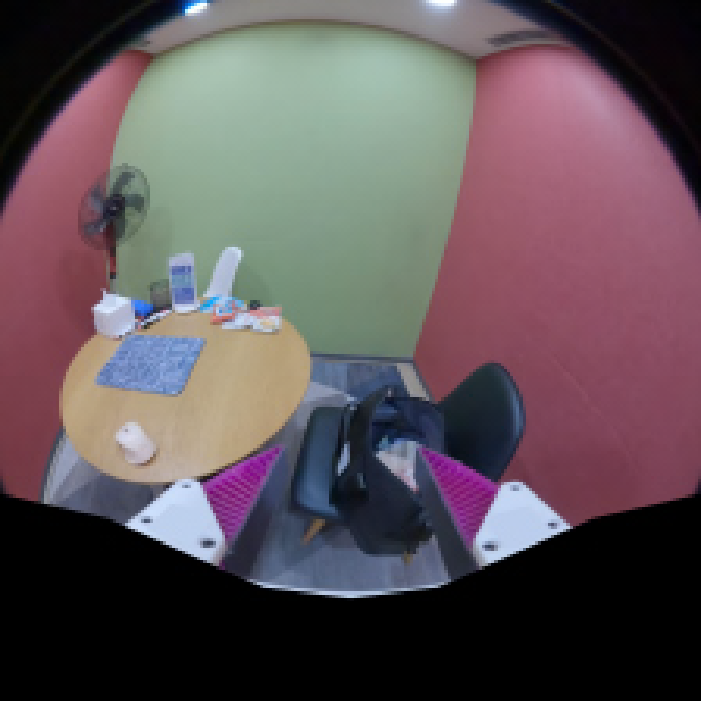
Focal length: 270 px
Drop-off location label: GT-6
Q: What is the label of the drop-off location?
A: The drop-off location is labelled GT-6.
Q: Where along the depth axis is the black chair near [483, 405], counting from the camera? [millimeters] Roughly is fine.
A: It's about 713 millimetres away.
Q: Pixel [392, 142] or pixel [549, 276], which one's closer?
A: Closer: pixel [549, 276]
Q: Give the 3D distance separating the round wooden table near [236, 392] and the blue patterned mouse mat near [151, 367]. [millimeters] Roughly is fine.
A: It's about 264 millimetres.
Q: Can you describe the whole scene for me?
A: A small room with a green wall between two red walls holds a round wooden table and dark chairs, with a fan in the corner. The table has a patterned blue mat, a white box-like item and assorted small objects on it. A black bag rests on a chair, and the gripper's two jaws with magenta ridged pads reach in from the bottom.
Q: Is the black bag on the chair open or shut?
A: The black bag is open.
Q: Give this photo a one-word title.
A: Workspace
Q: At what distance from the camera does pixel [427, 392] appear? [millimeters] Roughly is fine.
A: About 1876 millimetres from the camera.
